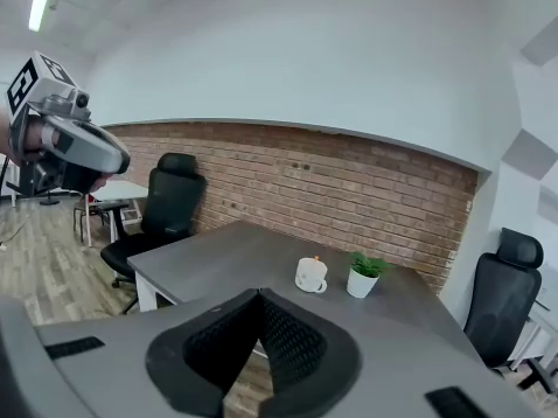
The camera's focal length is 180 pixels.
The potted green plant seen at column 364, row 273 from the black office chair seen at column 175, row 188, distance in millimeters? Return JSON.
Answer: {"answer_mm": 1359}
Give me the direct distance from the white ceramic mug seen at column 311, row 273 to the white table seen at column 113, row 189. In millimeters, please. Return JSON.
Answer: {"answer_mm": 1791}
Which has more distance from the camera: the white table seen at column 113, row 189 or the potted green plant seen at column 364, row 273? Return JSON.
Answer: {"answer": "white table"}
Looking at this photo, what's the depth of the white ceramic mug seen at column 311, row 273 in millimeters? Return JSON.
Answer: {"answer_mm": 551}
